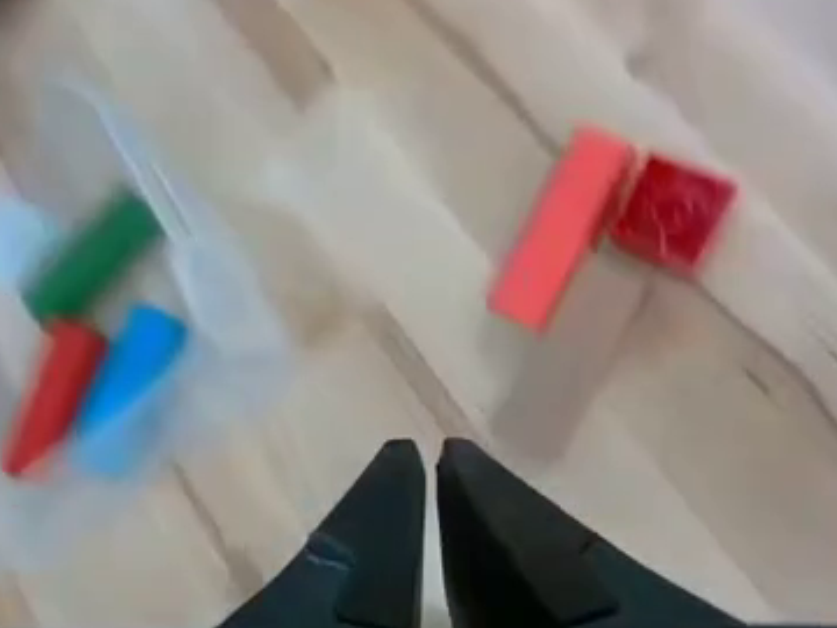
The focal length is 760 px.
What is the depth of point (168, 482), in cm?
33.8
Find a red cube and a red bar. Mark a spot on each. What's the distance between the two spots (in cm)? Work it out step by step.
Red cube: pixel (668, 208), depth ≈ 25.9 cm
Red bar: pixel (561, 226), depth ≈ 27.8 cm
Gap in the image plane ≈ 3.2 cm
Depth gap = 27.8 - 25.9 = 1.9 cm
Total distance = √(gap in the image plane² + depth gap²) = √(3.2² + 1.9²) = 3.7 cm
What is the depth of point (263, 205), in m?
0.344
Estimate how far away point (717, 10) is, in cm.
28.5
